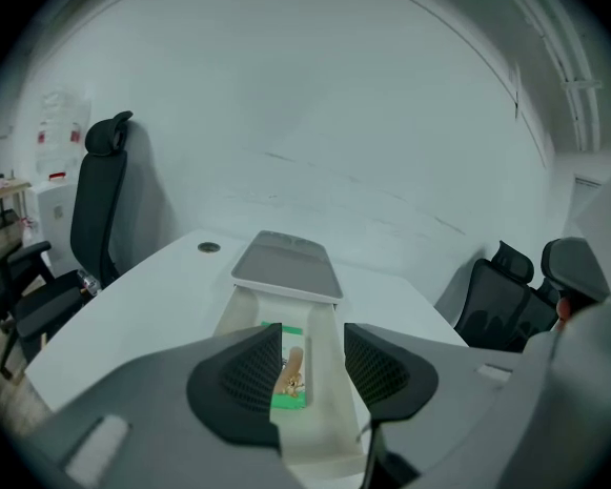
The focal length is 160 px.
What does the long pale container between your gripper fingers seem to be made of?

It seems to be made of plastic.

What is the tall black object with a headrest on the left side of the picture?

It is a black office chair.

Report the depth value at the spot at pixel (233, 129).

Approximately 0.430 metres.

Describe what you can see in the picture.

Your two black gripper fingers are in front of an open pale container holding a green and white package on a white table, with black office chairs on either side and a white wall behind.

